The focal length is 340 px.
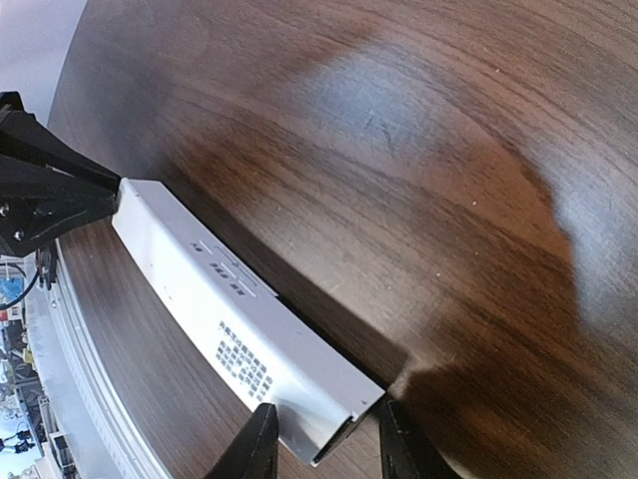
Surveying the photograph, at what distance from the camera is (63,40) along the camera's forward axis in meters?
0.366

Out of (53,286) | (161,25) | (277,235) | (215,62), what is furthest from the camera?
(53,286)

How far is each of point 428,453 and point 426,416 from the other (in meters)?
0.032

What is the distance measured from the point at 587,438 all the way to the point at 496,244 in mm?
65

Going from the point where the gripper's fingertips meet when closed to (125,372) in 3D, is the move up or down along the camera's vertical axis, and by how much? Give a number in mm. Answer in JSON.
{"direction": "down", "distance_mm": 50}

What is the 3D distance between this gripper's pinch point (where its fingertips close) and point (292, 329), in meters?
0.032

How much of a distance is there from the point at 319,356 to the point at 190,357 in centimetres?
9.3

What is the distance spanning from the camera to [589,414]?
6.5 cm

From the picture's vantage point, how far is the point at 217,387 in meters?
0.148

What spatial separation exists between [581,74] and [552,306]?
0.063 meters

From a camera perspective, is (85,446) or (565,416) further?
(85,446)

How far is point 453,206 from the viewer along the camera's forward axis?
8.8cm

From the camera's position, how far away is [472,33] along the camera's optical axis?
0.081 m

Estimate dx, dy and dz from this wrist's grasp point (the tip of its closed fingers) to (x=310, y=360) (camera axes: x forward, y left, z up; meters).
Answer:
(0.006, 0.006, 0.017)

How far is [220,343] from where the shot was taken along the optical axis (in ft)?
0.360

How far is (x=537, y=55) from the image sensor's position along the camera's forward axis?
71 mm

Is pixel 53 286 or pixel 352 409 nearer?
pixel 352 409

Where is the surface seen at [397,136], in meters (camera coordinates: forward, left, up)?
(0.097, -0.022, 0.030)

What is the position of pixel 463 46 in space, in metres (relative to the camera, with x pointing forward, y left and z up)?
(0.083, -0.041, 0.056)

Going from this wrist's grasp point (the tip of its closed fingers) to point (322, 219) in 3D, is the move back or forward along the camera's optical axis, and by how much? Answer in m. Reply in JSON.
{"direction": "forward", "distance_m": 0.020}

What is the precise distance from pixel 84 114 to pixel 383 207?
334mm

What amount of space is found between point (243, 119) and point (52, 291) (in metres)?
0.421

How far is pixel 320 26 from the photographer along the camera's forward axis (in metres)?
0.110

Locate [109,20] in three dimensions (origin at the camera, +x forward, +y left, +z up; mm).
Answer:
(253, 225, 227)

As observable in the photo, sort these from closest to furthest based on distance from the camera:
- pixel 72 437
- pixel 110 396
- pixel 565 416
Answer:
pixel 565 416, pixel 110 396, pixel 72 437

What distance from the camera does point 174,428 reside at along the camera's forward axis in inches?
7.04

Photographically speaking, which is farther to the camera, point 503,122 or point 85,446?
point 85,446
